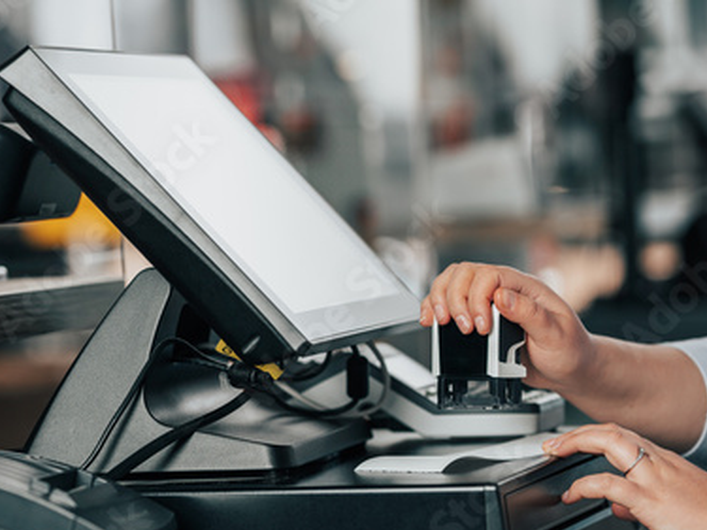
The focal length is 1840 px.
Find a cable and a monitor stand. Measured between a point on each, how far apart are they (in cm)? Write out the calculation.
Cable: at (204, 359), depth ≈ 129.2 cm
Monitor stand: at (174, 402), depth ≈ 127.7 cm
Difference across the image ≈ 3.6 cm
Depth difference = 129.2 - 127.7 = 1.5 cm
Straight-line distance = √(difference across the image² + depth difference²) = √(3.6² + 1.5²) = 3.9 cm
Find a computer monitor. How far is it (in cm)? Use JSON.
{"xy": [206, 198], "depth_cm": 123.7}
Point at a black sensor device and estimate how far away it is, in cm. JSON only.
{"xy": [17, 182], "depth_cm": 128.3}
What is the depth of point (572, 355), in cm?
141.3
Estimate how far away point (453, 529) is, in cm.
117.0
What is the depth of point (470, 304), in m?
1.248
